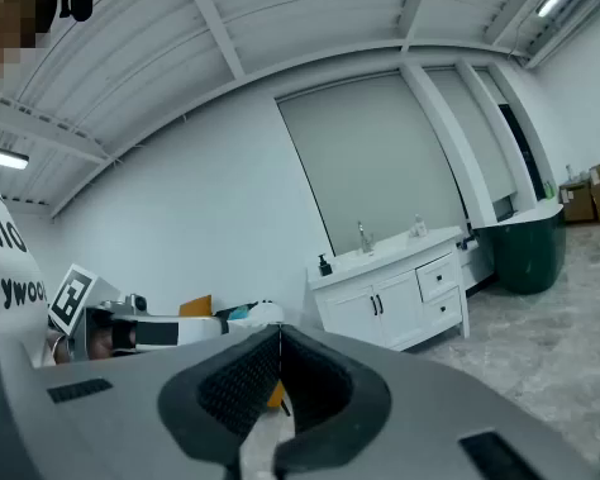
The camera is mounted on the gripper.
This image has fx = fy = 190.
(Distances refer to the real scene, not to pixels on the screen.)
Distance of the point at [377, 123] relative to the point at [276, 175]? 4.0 ft
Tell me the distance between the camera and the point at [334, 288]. 3.6 ft
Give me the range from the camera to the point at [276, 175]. 5.3 ft
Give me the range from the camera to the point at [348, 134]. 5.7 ft
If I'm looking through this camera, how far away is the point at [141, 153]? 5.6 ft
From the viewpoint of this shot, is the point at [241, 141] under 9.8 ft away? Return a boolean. true
